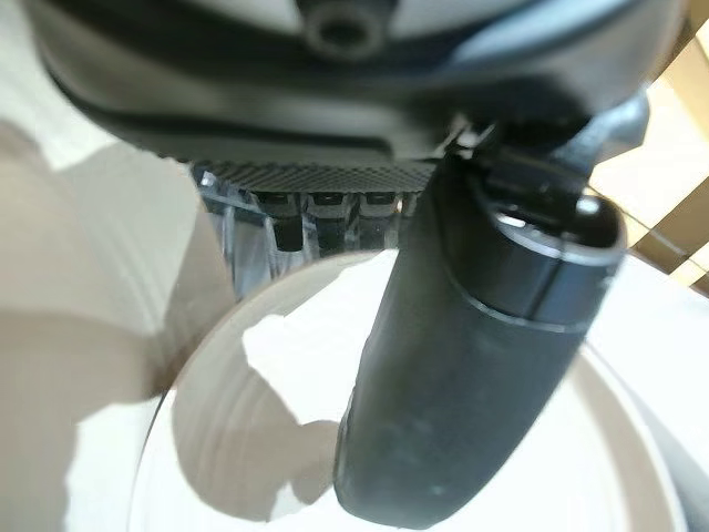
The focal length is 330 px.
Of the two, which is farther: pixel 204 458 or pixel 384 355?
pixel 204 458

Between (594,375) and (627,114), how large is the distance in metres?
0.133

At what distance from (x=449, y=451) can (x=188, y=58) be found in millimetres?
76

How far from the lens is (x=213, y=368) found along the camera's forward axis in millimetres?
158

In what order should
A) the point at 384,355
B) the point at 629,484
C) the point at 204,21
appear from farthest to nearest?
1. the point at 629,484
2. the point at 384,355
3. the point at 204,21

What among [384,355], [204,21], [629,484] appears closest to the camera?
[204,21]

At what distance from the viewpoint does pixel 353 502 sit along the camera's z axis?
0.081m

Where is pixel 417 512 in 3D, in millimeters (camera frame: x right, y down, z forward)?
(11, 53, 77)

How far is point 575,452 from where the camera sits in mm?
149

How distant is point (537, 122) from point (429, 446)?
0.197 ft

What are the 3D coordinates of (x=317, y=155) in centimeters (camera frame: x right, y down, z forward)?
(-1.0, -2.3, 6.3)

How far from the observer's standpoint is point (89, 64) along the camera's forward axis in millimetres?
45

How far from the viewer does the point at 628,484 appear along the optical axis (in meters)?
0.134

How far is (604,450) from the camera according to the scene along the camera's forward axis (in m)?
0.145

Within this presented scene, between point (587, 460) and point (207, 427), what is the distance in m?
0.167

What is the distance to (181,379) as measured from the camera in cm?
14.8

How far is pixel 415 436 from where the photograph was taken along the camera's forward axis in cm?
6.5

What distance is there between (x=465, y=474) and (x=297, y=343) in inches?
4.87

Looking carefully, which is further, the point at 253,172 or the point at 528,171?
the point at 253,172

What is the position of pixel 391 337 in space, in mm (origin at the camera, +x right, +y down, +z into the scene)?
(4, 10, 62)

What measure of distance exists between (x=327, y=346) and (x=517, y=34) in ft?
0.523

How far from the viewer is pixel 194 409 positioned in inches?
5.90

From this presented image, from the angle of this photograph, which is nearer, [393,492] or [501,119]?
[501,119]
